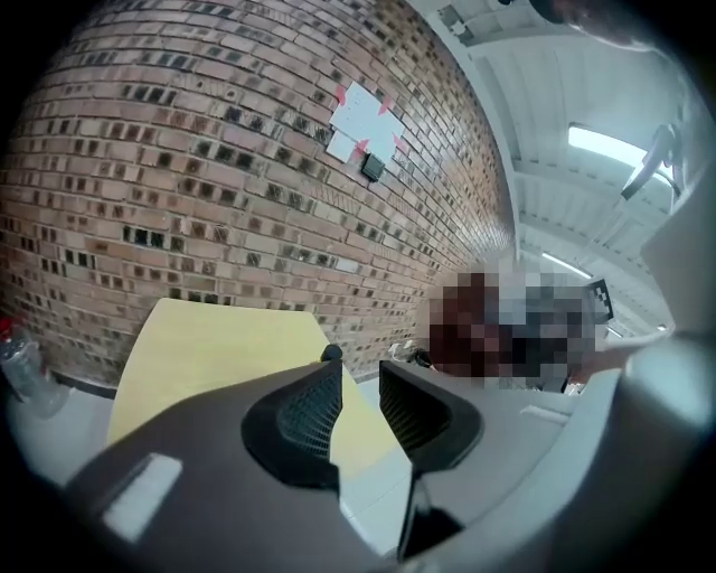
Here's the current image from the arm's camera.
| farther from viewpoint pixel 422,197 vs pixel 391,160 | Pixel 422,197. |
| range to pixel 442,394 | 0.06 m. |
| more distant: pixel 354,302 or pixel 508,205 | Pixel 508,205. |
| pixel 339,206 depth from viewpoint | 0.62 m. |
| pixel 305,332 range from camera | 0.61 m. |
